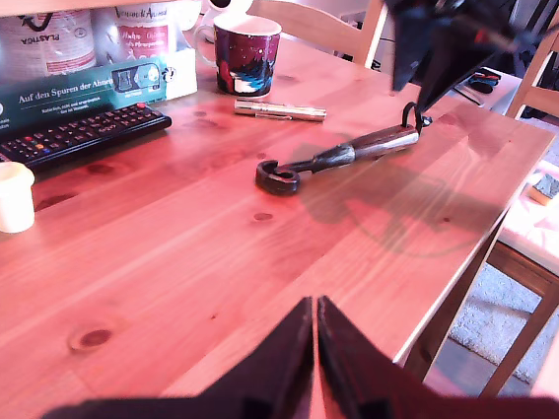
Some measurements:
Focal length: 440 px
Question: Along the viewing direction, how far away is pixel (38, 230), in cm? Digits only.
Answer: 33.9

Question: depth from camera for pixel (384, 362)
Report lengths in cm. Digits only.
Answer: 9.0

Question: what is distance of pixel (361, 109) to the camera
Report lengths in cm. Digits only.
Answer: 59.2

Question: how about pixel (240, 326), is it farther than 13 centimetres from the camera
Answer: yep

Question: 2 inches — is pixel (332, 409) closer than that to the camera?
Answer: nope

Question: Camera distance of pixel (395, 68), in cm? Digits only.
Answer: 42.0

